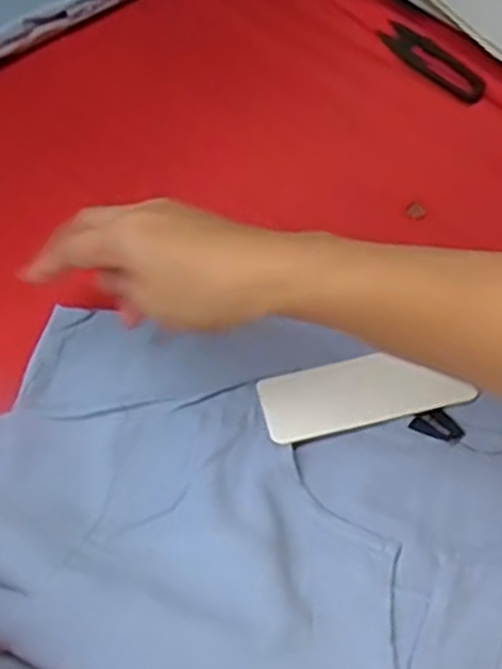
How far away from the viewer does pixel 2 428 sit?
0.464 m

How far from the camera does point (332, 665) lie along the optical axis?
37.7 centimetres

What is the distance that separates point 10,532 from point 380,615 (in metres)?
0.196

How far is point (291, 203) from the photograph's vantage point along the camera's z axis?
22.52 inches

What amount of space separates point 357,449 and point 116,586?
150 millimetres

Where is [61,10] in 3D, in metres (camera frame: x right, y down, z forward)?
(-0.144, -0.244, 0.655)

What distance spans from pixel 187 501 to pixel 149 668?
0.097 m

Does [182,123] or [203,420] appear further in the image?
[182,123]

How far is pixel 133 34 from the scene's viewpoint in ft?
2.161

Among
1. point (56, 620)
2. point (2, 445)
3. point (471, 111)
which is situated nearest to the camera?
point (56, 620)

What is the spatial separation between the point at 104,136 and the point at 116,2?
0.131m

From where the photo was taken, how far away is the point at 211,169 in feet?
1.940

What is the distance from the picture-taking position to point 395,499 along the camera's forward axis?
0.433 metres

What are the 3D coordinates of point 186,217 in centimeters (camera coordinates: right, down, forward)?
(-3.1, -5.6, 40.4)

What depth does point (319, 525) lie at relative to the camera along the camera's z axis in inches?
16.89

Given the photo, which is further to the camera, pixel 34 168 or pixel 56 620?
pixel 34 168

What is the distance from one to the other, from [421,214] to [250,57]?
199 mm

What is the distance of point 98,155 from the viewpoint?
0.604 m

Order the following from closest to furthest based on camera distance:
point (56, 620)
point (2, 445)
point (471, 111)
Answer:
point (56, 620) < point (2, 445) < point (471, 111)

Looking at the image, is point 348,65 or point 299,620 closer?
point 299,620

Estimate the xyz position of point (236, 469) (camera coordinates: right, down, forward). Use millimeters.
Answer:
(-8, 76, 452)

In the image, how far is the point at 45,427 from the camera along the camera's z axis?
46.7 cm

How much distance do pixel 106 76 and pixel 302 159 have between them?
163 millimetres
